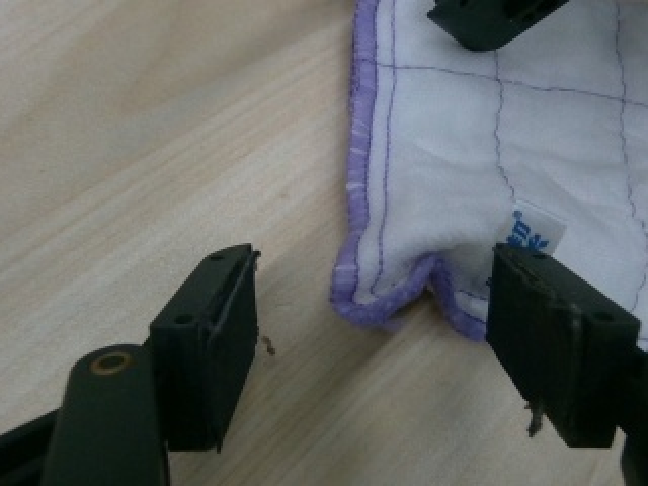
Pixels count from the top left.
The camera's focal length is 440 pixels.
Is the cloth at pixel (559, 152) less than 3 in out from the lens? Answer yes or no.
No
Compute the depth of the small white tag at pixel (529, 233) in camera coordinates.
3.9 in
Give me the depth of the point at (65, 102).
4.9 in
